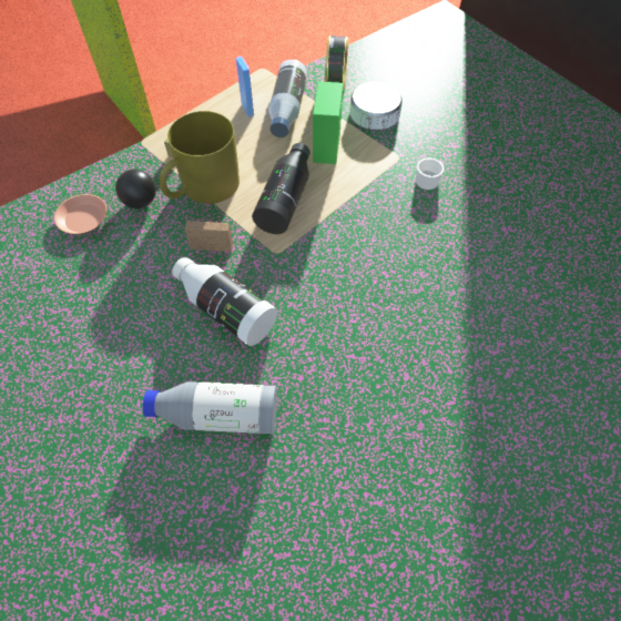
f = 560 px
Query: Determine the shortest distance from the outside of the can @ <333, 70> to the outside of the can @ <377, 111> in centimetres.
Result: 2.0
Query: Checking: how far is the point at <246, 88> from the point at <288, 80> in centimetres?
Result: 7.2
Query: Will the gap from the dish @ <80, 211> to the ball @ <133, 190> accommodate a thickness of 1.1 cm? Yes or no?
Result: yes
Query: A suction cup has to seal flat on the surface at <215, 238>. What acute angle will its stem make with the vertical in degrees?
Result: 90
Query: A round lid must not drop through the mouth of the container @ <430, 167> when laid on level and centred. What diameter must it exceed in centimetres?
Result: 3.6
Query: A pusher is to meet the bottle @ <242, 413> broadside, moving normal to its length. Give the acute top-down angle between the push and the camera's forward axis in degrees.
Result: 3
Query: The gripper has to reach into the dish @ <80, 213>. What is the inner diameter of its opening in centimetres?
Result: 7.2
